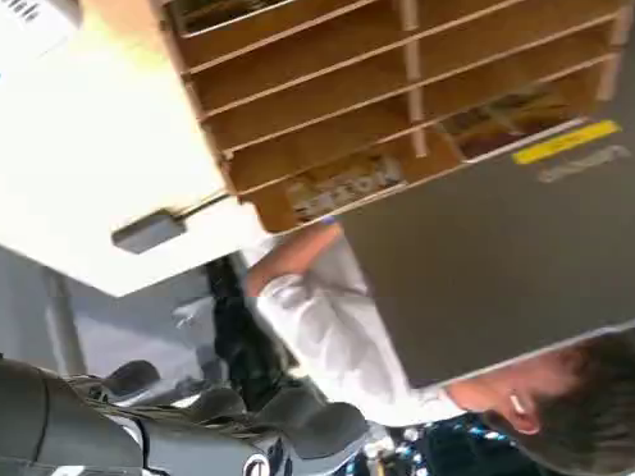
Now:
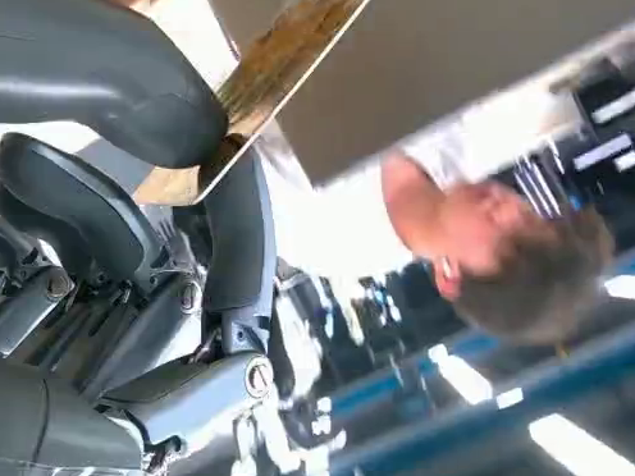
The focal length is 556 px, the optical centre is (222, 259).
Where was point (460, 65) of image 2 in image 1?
[564, 295]
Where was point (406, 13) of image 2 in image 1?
[512, 237]
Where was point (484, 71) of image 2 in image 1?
[588, 304]
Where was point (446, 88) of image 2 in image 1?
[549, 314]
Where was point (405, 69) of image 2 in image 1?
[509, 289]
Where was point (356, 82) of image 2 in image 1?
[461, 293]
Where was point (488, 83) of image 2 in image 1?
[592, 317]
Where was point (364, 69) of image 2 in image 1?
[469, 282]
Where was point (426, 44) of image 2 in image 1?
[531, 269]
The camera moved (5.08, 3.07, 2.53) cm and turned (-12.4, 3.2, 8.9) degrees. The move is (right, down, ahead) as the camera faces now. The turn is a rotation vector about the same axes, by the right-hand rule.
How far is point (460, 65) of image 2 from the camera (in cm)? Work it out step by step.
Match in image 1: (564, 295)
Lens distortion: small
Without the rotation = (564, 295) rotated by (12.4, -3.2, -8.9) degrees = (521, 124)
Parallax in x = 521 - 460 = 61 px
Pixels from centre = 521 - 222 = 299 px
Depth = (focal length * move right - pixels from centre * move ahead) / parallax = (556 * 5.08 - 299 * 2.53) / 61 = (2824.48 - 756.47) / 61 = 2068.01 / 61 = 33.9 cm
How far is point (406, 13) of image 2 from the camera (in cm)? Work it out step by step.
Match in image 1: (512, 237)
Lens distortion: small
Without the rotation = (512, 237) rotated by (12.4, -3.2, -8.9) degrees = (468, 73)
Parallax in x = 468 - 406 = 62 px
Pixels from centre = 468 - 222 = 246 px
Depth = (focal length * move right - pixels from centre * move ahead) / parallax = (556 * 5.08 - 246 * 2.53) / 62 = (2824.48 - 622.38) / 62 = 2202.1 / 62 = 35.5 cm
